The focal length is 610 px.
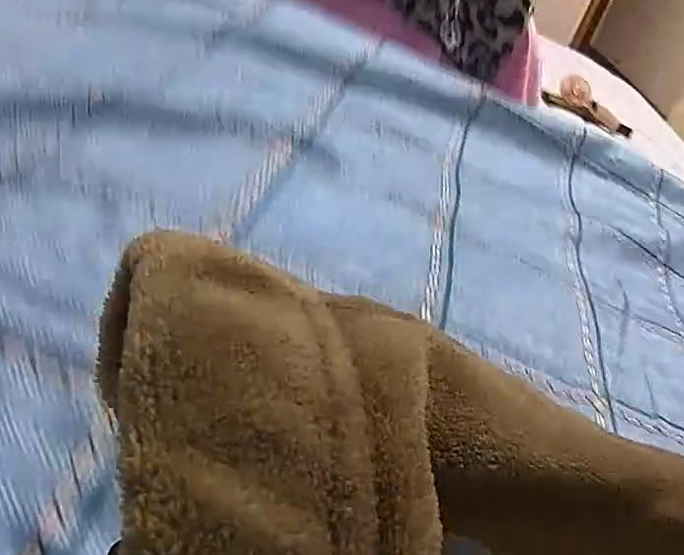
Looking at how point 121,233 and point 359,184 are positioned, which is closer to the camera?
point 121,233

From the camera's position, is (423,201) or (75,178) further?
(423,201)

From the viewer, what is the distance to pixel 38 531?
7.27 inches

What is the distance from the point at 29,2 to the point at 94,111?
0.820ft

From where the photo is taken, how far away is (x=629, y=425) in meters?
0.373

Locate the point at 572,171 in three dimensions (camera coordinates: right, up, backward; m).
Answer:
(0.262, 0.123, -0.651)

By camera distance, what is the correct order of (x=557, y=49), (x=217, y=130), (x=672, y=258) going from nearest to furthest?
(x=217, y=130) < (x=672, y=258) < (x=557, y=49)

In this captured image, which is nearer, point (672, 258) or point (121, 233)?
point (121, 233)

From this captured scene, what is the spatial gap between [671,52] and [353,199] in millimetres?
4834

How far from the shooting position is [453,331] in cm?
37.2

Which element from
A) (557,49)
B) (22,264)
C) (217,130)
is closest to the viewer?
(22,264)

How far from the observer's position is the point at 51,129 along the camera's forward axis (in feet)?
1.163

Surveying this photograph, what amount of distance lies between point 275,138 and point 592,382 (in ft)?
0.964

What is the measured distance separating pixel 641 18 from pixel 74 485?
229.15 inches

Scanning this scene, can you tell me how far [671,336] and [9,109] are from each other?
1.835ft

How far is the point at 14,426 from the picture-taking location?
212 mm

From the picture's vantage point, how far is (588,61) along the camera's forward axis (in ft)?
8.272

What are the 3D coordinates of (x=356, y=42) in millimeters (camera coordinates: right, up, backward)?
(18, 261, -642)

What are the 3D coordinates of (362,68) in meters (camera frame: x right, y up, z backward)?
(0.023, 0.218, -0.609)

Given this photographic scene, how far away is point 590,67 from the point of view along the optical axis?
241.5cm

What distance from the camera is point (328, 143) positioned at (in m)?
0.491

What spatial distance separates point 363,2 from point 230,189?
2.326ft

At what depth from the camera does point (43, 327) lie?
0.831 ft
